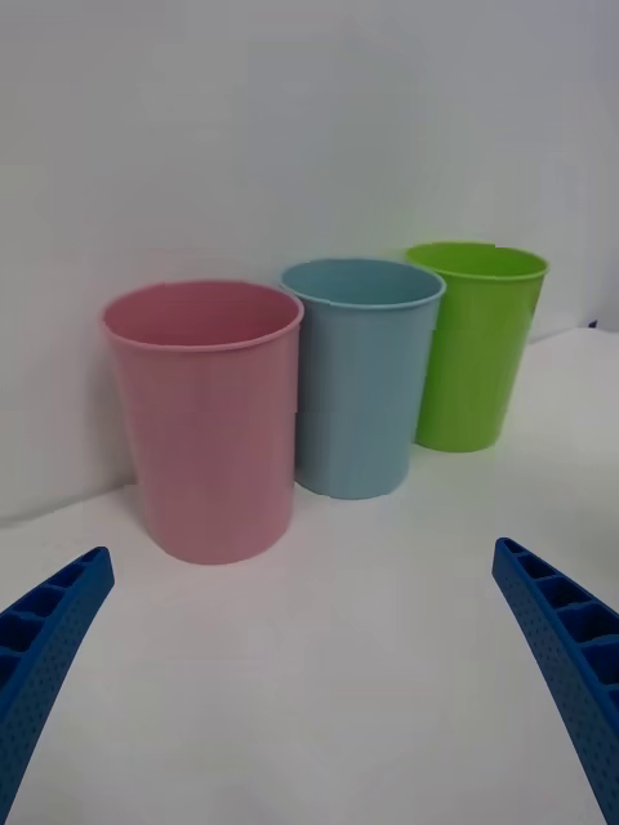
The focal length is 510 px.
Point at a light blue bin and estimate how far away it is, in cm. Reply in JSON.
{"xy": [364, 344], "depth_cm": 45.7}
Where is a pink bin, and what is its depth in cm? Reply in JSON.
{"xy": [209, 396], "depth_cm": 37.7}
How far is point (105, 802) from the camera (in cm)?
30.6
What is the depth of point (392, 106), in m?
0.534
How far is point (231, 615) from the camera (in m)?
0.426
